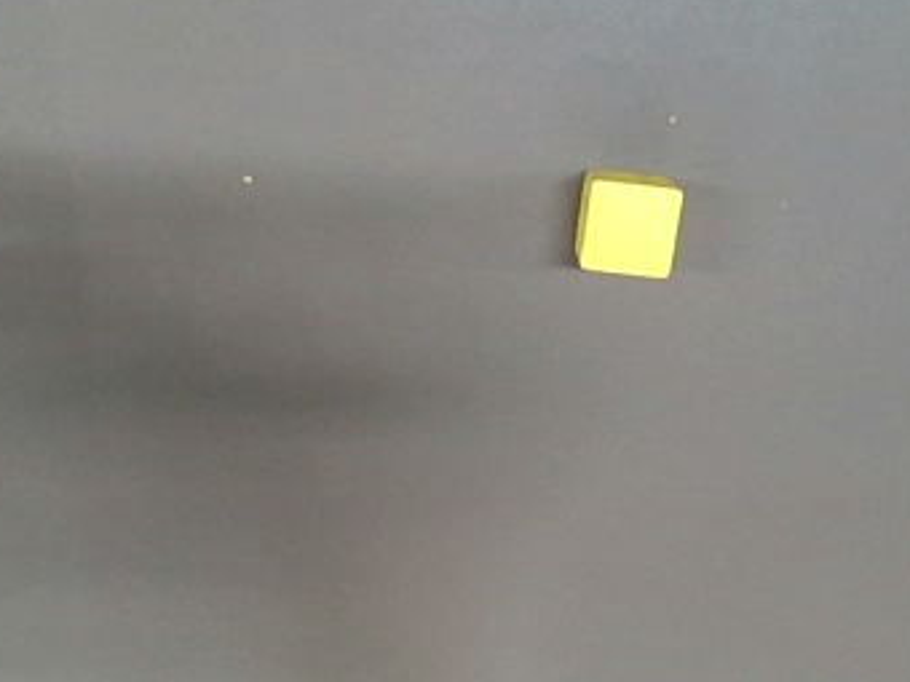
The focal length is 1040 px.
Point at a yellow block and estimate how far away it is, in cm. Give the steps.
Position in the image: (630, 209)
Endpoints: (622, 274), (634, 173)
Span in pixels = √((634 − 622)² + (274 − 173)²) = 102 px
Real span ≈ 5.4 cm
Distance = focal length × real span ÷ span in pixels = 1040 × 5.4 ÷ 102 = 55.1 cm
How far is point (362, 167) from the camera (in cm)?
60.9
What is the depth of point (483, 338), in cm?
63.8
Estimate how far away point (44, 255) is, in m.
0.639
